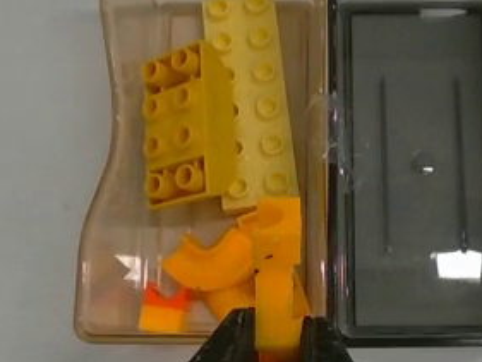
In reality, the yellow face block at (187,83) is three centimetres wide.
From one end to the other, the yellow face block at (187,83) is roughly six centimetres.
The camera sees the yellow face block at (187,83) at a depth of twenty-six centimetres.
